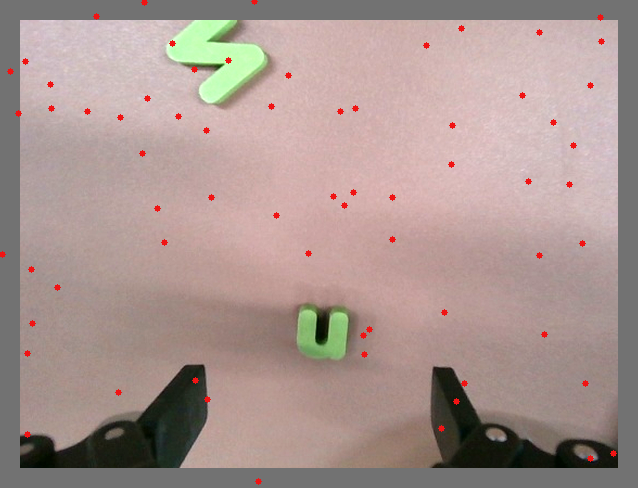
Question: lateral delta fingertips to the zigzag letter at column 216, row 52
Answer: Left 1.6 inches.

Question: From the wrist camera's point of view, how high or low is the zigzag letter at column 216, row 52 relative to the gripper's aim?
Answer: Up 5.3 inches.

